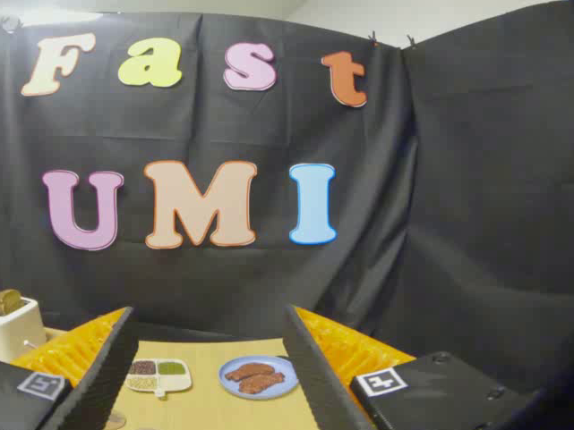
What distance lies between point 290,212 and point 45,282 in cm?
91.4

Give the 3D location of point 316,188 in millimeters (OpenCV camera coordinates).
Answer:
(100, -100, 968)

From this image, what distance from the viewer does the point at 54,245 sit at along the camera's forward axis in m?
0.757

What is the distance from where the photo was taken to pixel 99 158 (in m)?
0.784

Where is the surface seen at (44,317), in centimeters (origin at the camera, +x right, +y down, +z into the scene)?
(-85.3, 47.1, 74.4)

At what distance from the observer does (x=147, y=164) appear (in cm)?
82.6

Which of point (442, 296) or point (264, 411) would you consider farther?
point (442, 296)

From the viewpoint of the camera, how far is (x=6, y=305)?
1.452 feet

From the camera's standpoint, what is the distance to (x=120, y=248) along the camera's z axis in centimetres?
82.1

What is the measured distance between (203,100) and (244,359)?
2.966 feet

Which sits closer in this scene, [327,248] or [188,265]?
[188,265]

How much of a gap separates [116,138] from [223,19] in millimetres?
669

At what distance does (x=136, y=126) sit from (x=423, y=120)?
102.4 cm

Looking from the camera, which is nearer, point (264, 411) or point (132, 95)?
point (264, 411)

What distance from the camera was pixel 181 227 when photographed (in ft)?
2.842

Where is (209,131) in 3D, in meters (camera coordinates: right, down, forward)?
(-0.239, -0.304, 0.872)

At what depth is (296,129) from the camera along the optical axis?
0.947 metres

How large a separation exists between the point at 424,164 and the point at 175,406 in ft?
3.639

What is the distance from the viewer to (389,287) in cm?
103.3

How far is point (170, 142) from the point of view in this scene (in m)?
0.841

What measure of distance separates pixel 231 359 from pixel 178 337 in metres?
0.315
